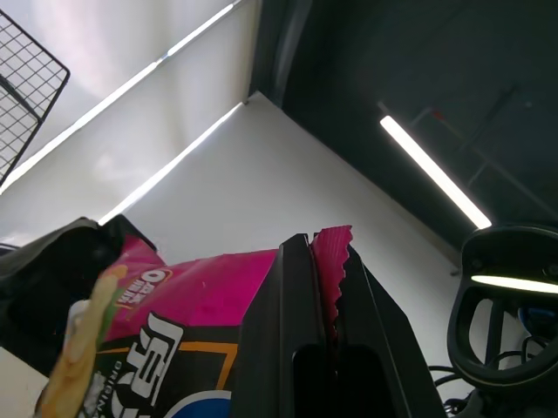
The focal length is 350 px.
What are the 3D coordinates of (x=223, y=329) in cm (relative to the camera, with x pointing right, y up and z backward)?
(-1.6, -3.6, -10.3)

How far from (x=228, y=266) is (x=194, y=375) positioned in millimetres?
36

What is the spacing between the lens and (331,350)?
65mm

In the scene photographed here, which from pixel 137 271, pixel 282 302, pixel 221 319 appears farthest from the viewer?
pixel 137 271

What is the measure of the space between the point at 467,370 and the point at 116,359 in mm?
218

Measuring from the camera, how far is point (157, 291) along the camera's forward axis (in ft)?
0.455

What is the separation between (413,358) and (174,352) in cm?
7.6

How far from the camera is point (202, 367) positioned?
0.324ft

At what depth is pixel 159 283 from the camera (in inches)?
5.69

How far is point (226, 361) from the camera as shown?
0.096 meters

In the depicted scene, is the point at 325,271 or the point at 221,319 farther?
the point at 221,319

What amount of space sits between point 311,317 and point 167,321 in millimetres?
71

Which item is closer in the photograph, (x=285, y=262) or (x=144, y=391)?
(x=285, y=262)

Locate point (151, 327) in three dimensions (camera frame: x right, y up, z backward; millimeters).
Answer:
(-44, -42, -120)

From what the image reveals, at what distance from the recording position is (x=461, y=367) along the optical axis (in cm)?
22.5

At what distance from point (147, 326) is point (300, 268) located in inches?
2.89

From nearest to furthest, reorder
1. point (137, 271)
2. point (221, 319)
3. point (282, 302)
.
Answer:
1. point (282, 302)
2. point (221, 319)
3. point (137, 271)

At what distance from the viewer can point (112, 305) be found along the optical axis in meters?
0.144

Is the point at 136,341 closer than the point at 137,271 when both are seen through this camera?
Yes

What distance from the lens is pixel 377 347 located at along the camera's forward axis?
0.201 feet

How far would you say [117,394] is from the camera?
4.50 inches

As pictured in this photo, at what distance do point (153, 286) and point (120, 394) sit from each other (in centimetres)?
4.3

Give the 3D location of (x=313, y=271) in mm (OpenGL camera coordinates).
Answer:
(9, -14, -78)
